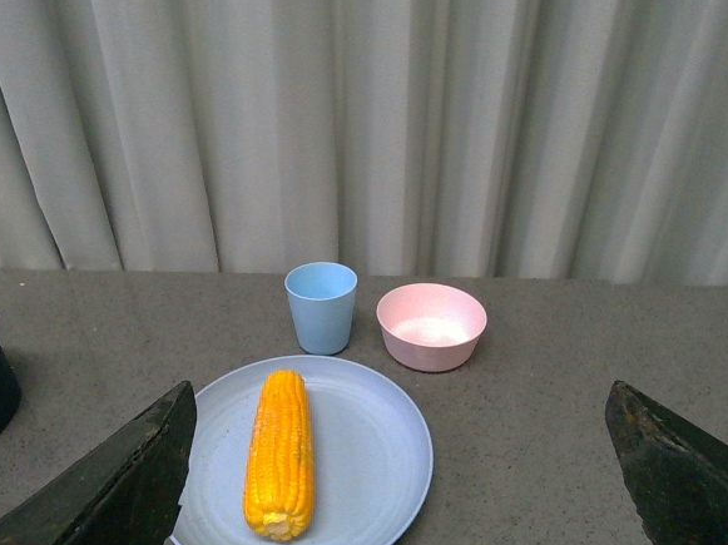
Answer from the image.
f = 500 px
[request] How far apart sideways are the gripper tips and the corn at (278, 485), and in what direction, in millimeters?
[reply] left: 59 mm
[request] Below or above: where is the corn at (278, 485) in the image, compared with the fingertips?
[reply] below
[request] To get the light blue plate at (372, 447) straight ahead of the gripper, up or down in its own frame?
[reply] down
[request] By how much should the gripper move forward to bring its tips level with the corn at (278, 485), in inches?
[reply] 6.1 in
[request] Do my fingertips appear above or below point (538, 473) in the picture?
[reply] above
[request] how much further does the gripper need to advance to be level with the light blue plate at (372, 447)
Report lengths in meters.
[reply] 0.227 m
